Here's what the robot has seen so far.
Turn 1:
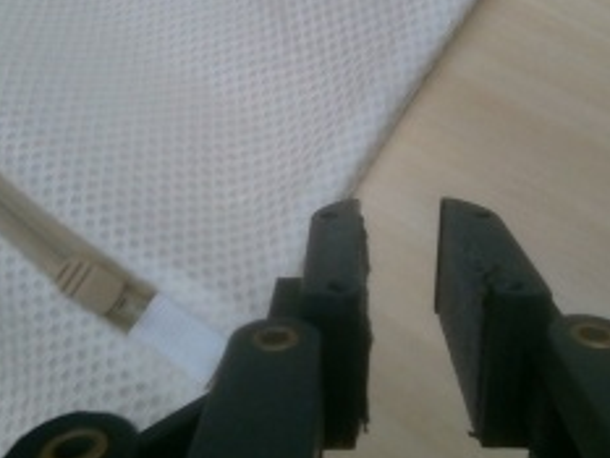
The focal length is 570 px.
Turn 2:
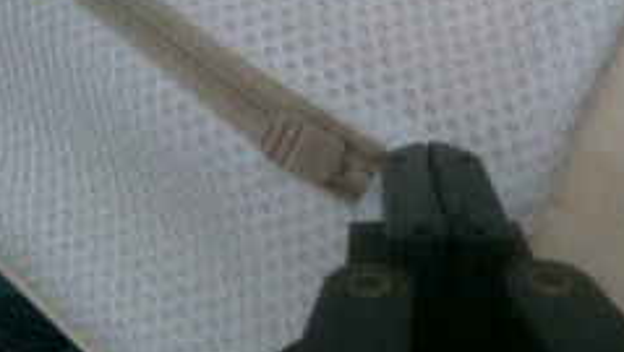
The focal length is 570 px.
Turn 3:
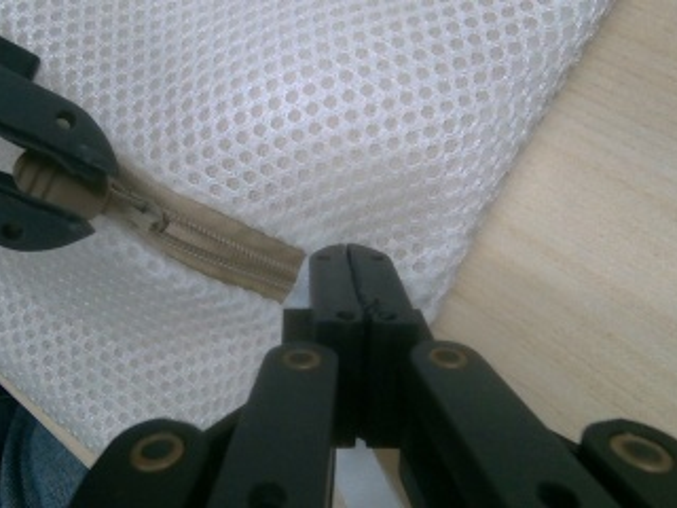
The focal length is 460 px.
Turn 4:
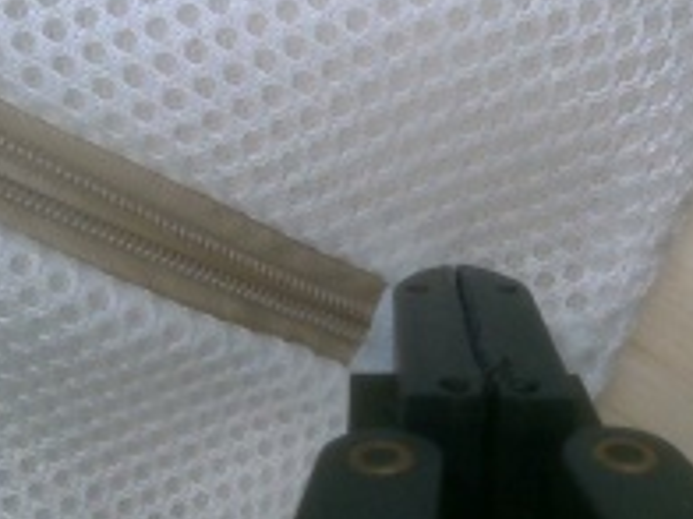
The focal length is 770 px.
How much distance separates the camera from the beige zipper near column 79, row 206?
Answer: 5 inches.
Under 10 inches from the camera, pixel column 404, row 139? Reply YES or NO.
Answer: YES.
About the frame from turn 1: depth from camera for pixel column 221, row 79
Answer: 7 inches.
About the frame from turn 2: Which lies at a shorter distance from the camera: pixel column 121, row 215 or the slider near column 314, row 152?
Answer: The slider near column 314, row 152.
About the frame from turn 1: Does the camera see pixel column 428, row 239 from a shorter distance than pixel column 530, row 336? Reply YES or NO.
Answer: NO.
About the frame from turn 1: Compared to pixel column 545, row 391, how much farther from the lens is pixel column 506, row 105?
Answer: 4 inches.
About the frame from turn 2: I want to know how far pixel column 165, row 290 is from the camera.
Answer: 6 inches.
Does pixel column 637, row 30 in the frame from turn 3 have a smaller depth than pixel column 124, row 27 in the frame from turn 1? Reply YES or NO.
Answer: YES.
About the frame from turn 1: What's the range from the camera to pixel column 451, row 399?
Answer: 6 inches.
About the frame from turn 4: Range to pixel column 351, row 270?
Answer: 4 inches.
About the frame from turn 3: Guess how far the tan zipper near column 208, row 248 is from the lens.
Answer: 4 inches.
